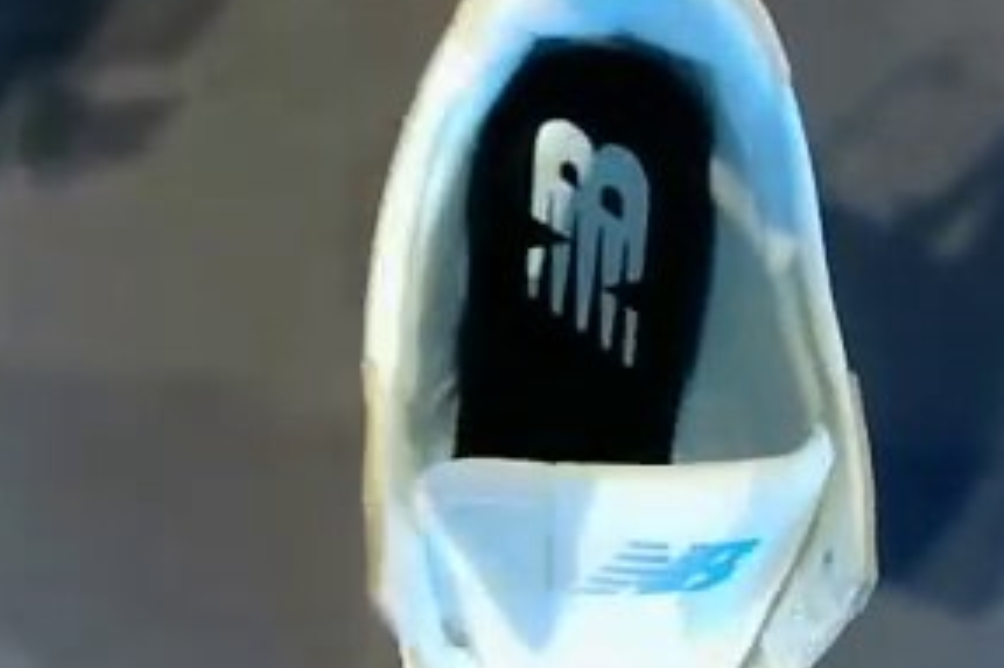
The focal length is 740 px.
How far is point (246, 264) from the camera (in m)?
0.212
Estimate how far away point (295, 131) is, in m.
0.203
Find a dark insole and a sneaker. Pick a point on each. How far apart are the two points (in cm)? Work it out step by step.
Dark insole: at (592, 152), depth ≈ 16.8 cm
Sneaker: at (554, 274), depth ≈ 17.7 cm
Difference in the image plane ≈ 3.0 cm
Depth difference = 17.7 − 16.8 = 0.9 cm
Distance = √(difference in the image plane² + depth difference²) = √(3.0² + 0.9²) = 3.1 cm
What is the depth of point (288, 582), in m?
0.237
